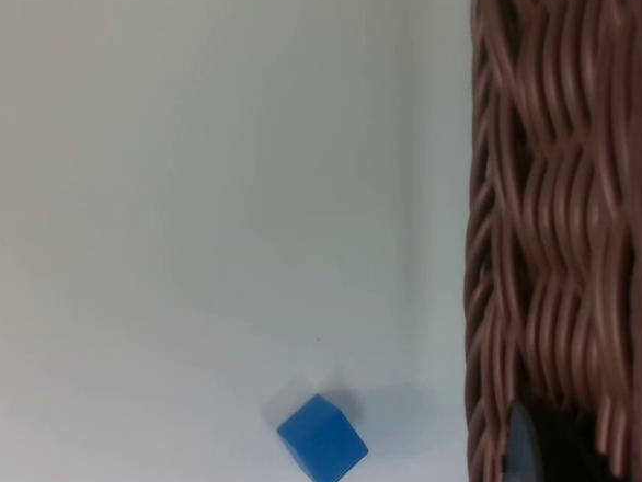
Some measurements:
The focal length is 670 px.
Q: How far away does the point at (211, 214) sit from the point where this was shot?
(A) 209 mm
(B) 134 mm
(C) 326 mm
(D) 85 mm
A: C
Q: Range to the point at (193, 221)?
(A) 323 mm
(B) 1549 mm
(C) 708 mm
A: A
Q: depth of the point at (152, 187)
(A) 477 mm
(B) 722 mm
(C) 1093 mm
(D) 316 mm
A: D
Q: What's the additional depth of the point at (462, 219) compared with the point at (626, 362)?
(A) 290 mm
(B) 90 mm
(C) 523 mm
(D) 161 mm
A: A
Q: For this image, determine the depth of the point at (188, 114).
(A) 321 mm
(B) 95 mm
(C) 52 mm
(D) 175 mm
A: A
